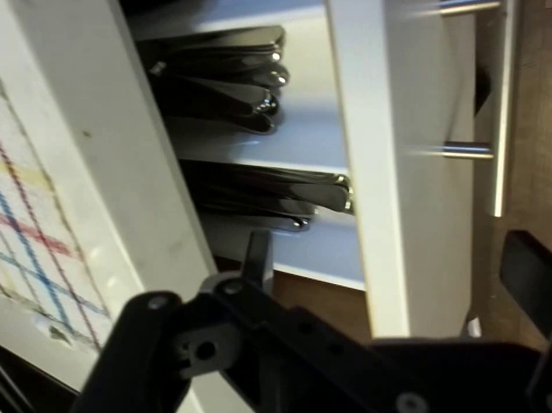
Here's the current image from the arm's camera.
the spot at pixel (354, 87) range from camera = 173 mm
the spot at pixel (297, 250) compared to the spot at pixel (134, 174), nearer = the spot at pixel (134, 174)
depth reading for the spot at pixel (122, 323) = 102 mm
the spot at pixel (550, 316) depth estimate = 125 mm
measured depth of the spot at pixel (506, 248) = 153 mm
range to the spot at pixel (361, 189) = 198 mm
